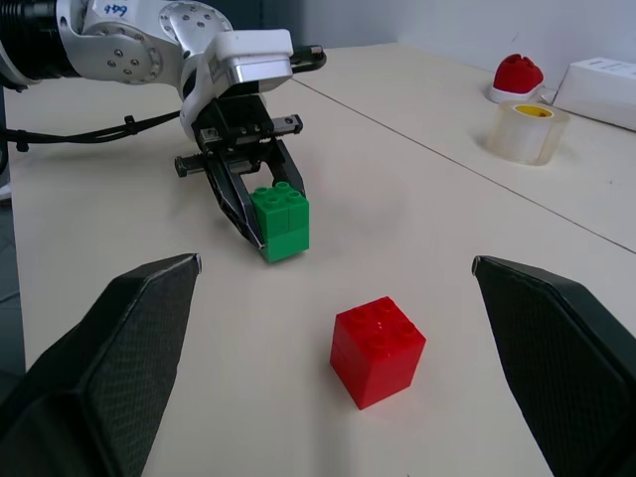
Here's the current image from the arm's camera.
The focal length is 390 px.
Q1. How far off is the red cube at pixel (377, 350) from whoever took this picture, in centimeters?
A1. Its depth is about 16.8cm.

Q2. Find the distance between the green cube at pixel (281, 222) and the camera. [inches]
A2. About 9.8in.

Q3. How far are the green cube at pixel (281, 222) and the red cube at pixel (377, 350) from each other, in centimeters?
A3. Approximately 11.1cm.

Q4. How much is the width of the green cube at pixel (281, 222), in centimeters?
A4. Somewhere near 3.3cm.

